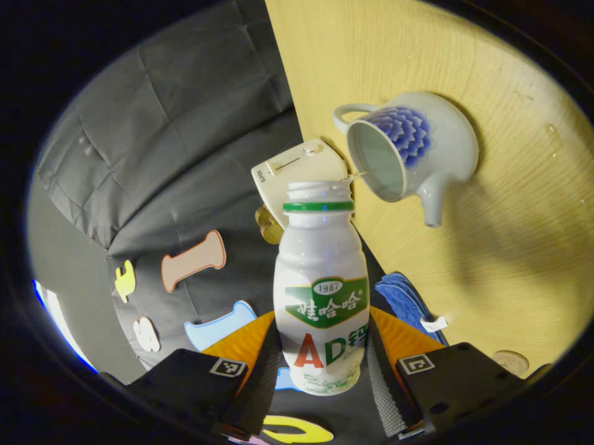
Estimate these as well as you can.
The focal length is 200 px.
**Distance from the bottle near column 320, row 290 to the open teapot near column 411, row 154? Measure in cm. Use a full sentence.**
Between the open teapot near column 411, row 154 and the bottle near column 320, row 290, the distance is 9.9 cm.

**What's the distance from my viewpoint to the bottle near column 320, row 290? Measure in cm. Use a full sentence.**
The bottle near column 320, row 290 has a depth from the camera of 8.8 cm.

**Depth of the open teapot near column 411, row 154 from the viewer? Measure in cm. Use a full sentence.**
In camera coordinates, the open teapot near column 411, row 154 has a depth of 9.5 cm.

